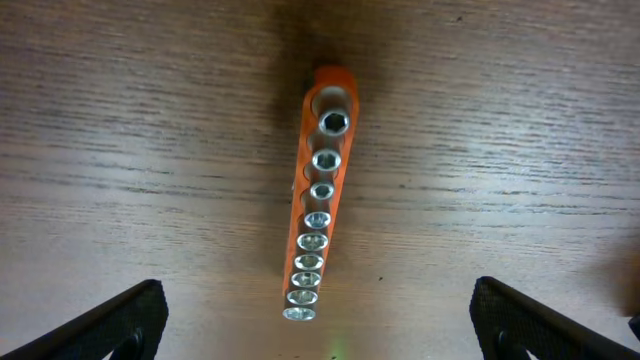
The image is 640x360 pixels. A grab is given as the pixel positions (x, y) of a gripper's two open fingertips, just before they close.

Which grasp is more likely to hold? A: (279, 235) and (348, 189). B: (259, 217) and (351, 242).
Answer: B

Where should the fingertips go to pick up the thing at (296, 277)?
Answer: [[262, 210], [358, 218]]

